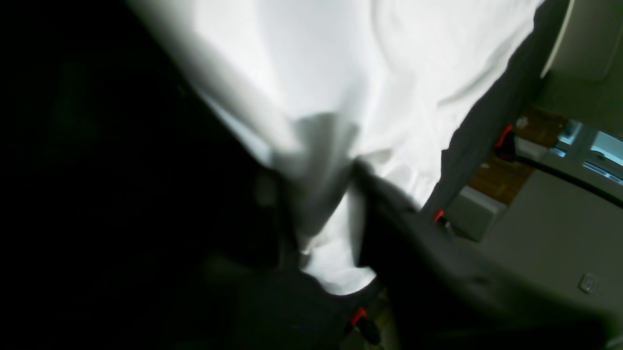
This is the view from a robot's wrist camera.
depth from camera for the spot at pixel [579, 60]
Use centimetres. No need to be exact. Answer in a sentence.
Looking through the camera, the spot at pixel [579, 60] is about 50 centimetres away.
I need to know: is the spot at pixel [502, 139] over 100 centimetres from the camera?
No.
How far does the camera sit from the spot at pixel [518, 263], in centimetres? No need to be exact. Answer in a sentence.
The spot at pixel [518, 263] lies at roughly 148 centimetres from the camera.
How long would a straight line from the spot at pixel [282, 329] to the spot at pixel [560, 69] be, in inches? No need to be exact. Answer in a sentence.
From the spot at pixel [282, 329] to the spot at pixel [560, 69] it is 28 inches.
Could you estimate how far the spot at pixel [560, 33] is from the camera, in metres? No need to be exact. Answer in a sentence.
Seen from the camera, the spot at pixel [560, 33] lies at a depth of 0.48 metres.
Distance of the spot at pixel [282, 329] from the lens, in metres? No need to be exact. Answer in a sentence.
The distance from the camera to the spot at pixel [282, 329] is 0.24 metres.
